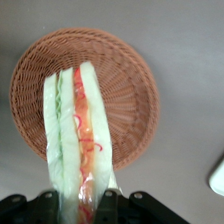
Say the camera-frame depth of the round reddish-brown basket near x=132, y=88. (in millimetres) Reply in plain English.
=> The round reddish-brown basket near x=132, y=88 sits 364 millimetres from the camera.
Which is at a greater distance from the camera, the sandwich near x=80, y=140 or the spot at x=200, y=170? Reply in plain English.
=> Between the spot at x=200, y=170 and the sandwich near x=80, y=140, the one that lies farther from the camera is the spot at x=200, y=170.
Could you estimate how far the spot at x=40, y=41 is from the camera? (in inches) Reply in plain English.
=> The distance from the camera to the spot at x=40, y=41 is 12.2 inches.
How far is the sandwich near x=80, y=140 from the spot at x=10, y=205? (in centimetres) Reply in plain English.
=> Taking depth into account, the sandwich near x=80, y=140 and the spot at x=10, y=205 are 5.9 centimetres apart.
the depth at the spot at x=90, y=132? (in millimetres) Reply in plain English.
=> The distance between the lens and the spot at x=90, y=132 is 141 millimetres.
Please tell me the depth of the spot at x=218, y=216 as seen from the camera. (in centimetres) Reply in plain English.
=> The z-distance from the camera to the spot at x=218, y=216 is 45.7 centimetres.
